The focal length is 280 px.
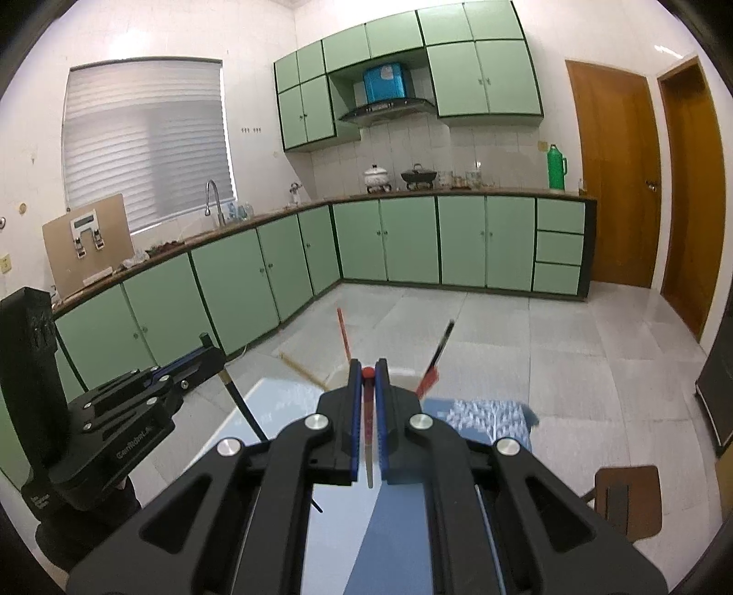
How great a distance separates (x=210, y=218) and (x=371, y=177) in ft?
4.541

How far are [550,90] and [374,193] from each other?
1.896 metres

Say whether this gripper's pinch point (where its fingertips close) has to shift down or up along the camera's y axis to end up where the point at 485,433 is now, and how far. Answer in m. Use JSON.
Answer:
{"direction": "down", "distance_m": 0.196}

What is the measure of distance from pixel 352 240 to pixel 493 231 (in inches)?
46.82

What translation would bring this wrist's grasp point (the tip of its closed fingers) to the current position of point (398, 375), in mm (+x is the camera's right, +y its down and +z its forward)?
(47, 82, 296)

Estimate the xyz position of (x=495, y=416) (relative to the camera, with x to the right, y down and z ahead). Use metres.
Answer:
(0.233, 0.214, 0.444)

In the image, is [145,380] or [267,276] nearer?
[145,380]

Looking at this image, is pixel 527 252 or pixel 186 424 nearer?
pixel 186 424

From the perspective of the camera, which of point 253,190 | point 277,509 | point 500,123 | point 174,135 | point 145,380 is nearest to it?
point 277,509

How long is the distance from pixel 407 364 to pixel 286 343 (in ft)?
2.661

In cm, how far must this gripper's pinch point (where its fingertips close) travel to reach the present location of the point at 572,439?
116.6

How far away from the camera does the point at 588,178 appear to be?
65.24 inches

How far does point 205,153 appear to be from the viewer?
174.2 centimetres

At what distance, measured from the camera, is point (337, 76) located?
1958 mm

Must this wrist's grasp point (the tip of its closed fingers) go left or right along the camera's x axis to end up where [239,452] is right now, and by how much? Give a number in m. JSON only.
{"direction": "left", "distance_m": 0.035}

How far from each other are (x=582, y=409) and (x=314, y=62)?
316.6cm

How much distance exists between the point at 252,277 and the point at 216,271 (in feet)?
0.859

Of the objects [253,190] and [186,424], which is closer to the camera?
[186,424]

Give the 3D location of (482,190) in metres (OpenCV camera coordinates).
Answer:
(0.812, -0.774, 1.770)

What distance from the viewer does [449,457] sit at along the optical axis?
6.1 centimetres

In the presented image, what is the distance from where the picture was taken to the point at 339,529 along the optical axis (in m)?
0.293

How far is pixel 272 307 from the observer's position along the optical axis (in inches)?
73.15

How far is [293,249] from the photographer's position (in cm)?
201.2

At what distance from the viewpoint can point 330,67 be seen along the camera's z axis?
1833 millimetres

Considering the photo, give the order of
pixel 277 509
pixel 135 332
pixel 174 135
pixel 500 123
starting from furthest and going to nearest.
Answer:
pixel 500 123 → pixel 174 135 → pixel 135 332 → pixel 277 509

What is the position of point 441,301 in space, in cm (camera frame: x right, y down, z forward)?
(54.3, 1.9, 202.3)

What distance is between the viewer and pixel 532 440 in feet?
2.787
